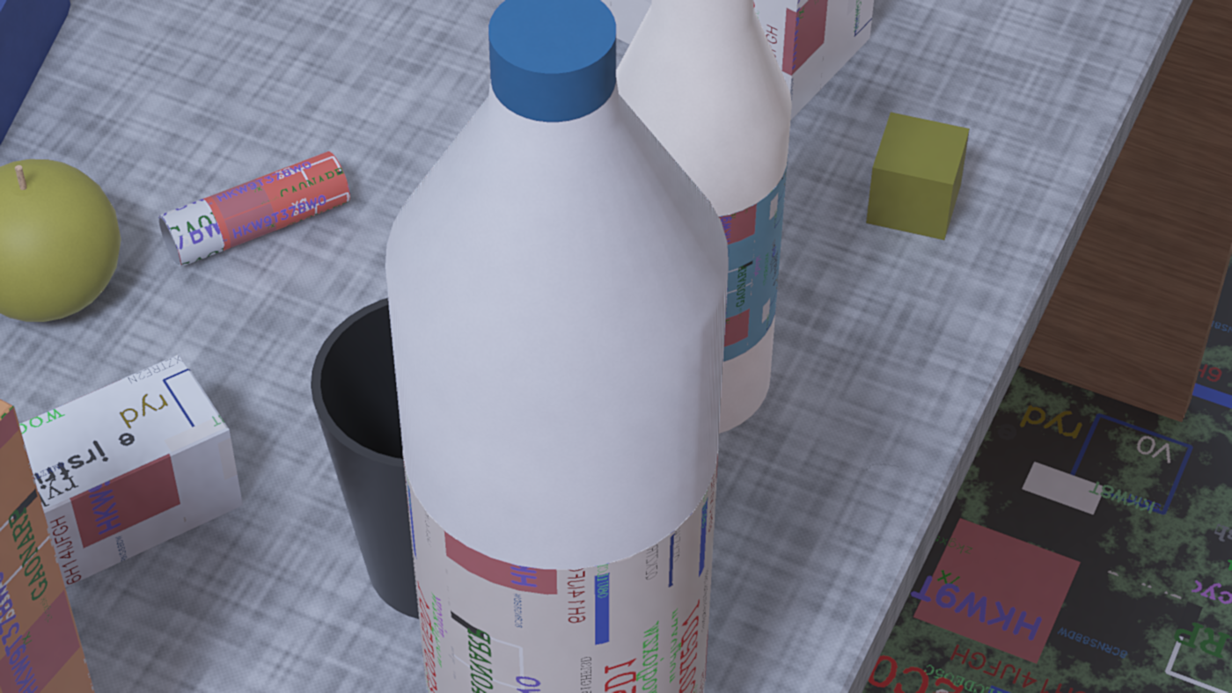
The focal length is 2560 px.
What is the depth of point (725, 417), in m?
0.911
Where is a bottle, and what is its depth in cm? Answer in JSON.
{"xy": [559, 379], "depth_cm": 62.9}
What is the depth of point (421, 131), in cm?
101.3
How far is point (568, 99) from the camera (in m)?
0.596
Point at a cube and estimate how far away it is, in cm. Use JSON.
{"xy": [917, 176], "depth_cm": 95.6}
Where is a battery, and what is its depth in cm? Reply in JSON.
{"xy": [254, 208], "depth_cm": 96.1}
